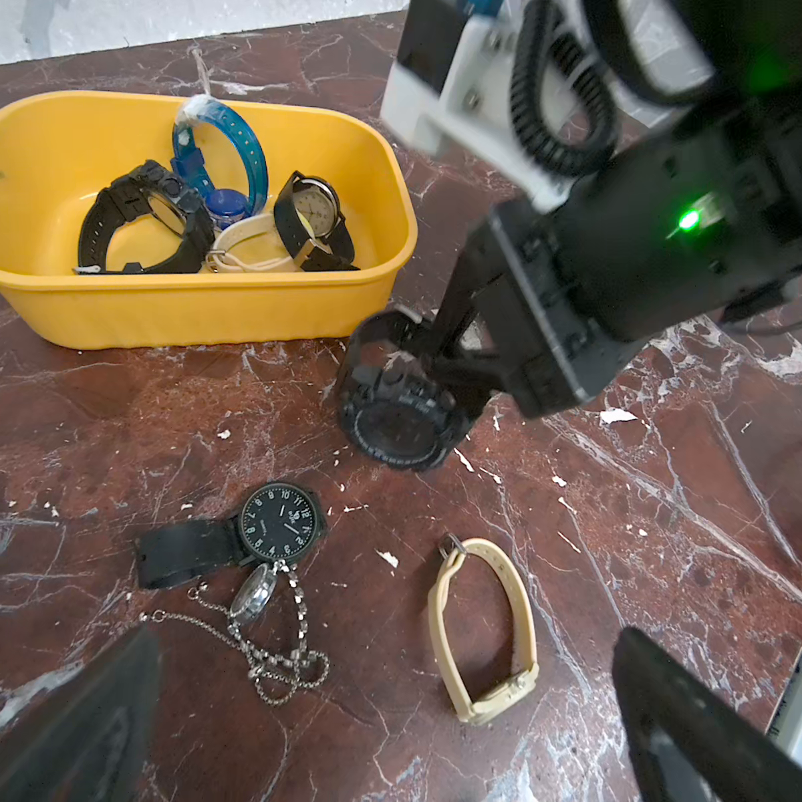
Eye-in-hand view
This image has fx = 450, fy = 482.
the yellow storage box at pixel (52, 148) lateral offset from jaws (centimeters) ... left: 22.1
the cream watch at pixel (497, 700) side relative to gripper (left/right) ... right
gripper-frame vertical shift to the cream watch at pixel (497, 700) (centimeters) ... down: 10.0
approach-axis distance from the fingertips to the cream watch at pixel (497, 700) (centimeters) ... 5.1
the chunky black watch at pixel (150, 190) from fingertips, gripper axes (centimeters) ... left: 15.5, up: 6.9, forward: 25.3
